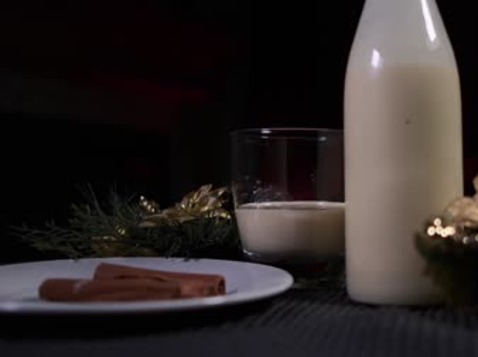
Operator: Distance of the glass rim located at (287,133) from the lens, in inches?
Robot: 31.8
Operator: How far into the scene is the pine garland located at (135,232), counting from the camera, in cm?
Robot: 91.1
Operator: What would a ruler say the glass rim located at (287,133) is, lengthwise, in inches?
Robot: 3.3
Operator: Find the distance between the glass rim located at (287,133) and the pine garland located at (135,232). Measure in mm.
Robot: 186
